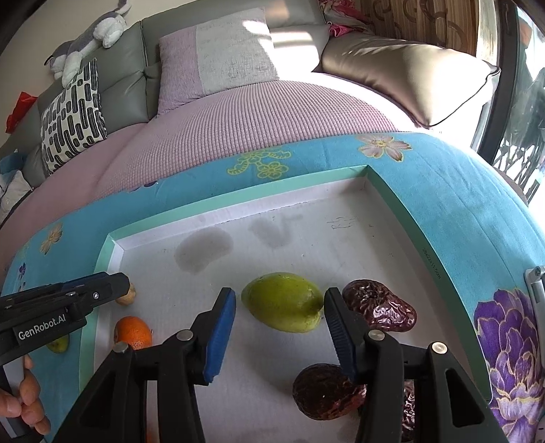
Judging by depth only, is the point at (x=263, y=406) nearer to the viewer than the point at (x=153, y=183)?
A. Yes B. No

A

What's the z-distance of the point at (x=276, y=185) from the camera?
A. 20.5 centimetres B. 10.6 centimetres C. 5.4 centimetres D. 2.8 centimetres

A

Let me know whether the point at (x=202, y=394) is farther from the camera than 20 centimetres.
A. No B. Yes

A

Measured from the camera, is the point at (x=200, y=405) farther than the point at (x=264, y=257)?
A. Yes B. No

B

Find the real distance, not the image one, between the point at (x=264, y=257) and the point at (x=202, y=394).
A. 12.0 centimetres B. 7.0 centimetres

A

depth from camera for the point at (x=246, y=245)
A. 9.5 centimetres B. 19.5 centimetres

B

Give an estimate of the distance between the point at (x=246, y=245) and the point at (x=200, y=405).
A. 13.9 centimetres B. 22.5 centimetres

A

